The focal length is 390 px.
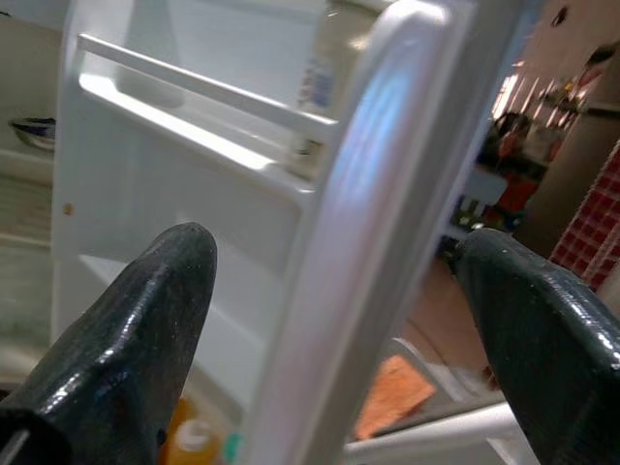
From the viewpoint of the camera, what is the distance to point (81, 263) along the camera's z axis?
493mm

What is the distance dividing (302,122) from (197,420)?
405 mm

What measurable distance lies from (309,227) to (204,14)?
0.859 feet

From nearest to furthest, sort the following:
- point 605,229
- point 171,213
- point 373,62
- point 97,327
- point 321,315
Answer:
1. point 97,327
2. point 373,62
3. point 321,315
4. point 171,213
5. point 605,229

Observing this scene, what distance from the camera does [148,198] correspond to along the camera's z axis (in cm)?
48.6

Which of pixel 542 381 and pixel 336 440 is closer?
pixel 542 381

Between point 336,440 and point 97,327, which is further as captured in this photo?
point 336,440

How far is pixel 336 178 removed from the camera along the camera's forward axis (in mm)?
251

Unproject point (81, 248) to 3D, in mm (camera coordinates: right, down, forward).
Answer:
(-284, 25, 488)

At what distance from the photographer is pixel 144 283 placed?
0.068 m

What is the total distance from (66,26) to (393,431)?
50.7cm

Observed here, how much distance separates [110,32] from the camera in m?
0.416

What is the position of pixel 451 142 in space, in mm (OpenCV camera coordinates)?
(96, -58, 264)

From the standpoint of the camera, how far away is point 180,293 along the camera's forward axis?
7.6cm

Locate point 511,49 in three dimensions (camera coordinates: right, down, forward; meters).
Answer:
(0.124, -0.110, 0.239)

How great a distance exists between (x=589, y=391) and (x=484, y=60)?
0.771ft

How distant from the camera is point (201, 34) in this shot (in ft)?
1.274

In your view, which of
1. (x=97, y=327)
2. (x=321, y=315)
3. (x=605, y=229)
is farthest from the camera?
(x=605, y=229)

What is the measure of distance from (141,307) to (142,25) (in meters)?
0.447

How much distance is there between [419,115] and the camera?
10.31 inches

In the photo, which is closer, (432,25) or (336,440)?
(432,25)

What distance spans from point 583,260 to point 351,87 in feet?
4.269

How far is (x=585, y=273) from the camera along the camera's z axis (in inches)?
47.15
